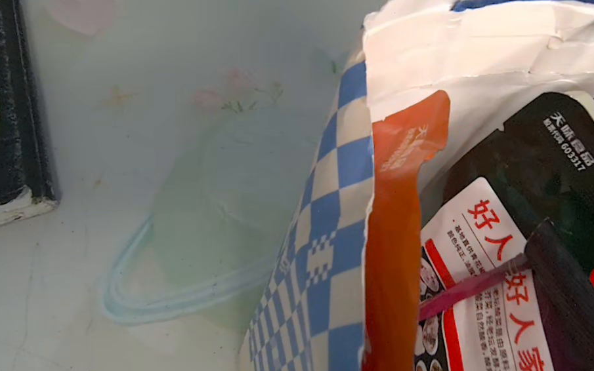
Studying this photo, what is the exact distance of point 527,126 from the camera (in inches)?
7.06

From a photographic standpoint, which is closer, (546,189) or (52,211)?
(546,189)

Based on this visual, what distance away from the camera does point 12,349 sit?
0.354 metres

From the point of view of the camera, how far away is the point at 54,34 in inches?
17.57

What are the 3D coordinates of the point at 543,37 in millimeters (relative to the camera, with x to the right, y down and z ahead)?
(95, -54, 151)

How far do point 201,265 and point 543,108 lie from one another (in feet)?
0.925

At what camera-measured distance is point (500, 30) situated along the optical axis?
0.147 m

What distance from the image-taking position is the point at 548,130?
0.172 meters

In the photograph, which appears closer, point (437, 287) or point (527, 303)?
point (527, 303)

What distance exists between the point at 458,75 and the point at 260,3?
0.359 metres

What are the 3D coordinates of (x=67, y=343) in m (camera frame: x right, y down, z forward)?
(-0.145, 0.097, 0.356)

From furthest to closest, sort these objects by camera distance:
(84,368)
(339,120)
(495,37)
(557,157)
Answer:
(84,368), (557,157), (495,37), (339,120)

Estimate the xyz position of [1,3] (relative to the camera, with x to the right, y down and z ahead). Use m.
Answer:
(-0.235, -0.146, 0.434)

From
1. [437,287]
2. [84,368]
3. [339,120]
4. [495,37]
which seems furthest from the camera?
[84,368]

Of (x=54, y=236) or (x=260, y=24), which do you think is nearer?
(x=54, y=236)

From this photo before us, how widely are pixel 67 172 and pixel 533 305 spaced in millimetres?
357

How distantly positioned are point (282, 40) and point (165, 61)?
0.355 ft

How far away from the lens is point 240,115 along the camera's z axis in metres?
0.426

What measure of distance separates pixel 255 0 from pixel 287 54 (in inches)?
2.84

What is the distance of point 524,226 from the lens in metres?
0.172

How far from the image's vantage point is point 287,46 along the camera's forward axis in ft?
1.507

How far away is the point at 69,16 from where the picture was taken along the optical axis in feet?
1.492
